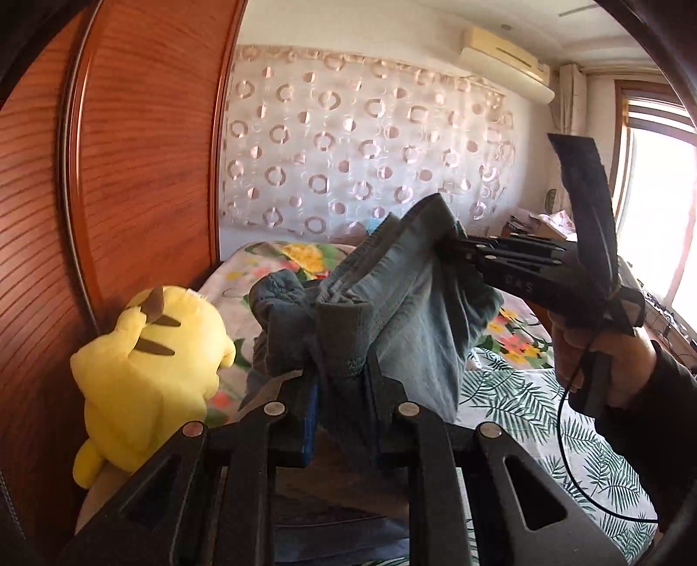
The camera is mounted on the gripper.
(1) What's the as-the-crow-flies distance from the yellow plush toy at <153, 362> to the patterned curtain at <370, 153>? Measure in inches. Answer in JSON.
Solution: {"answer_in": 71.3}
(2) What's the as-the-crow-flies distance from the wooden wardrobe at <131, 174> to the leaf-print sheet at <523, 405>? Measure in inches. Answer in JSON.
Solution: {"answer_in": 35.9}
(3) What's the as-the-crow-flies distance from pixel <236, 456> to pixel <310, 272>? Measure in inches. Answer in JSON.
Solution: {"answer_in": 42.0}
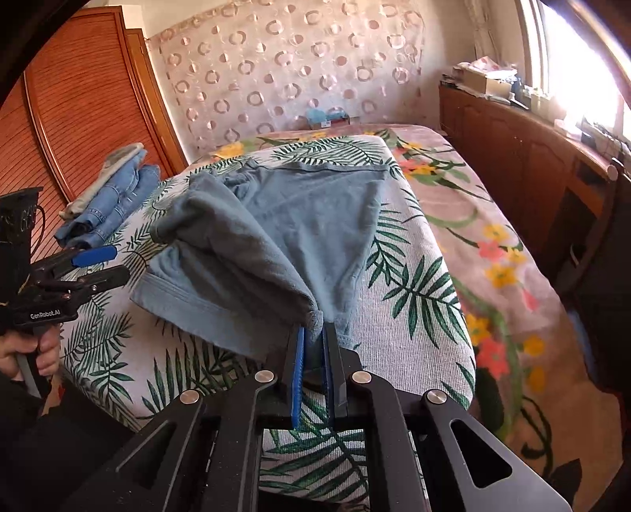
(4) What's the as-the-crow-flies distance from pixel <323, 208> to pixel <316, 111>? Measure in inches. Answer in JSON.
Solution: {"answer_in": 76.8}
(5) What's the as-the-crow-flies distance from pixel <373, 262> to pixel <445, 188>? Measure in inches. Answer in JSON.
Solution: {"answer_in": 28.2}
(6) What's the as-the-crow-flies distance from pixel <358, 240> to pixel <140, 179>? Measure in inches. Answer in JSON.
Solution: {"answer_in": 20.7}
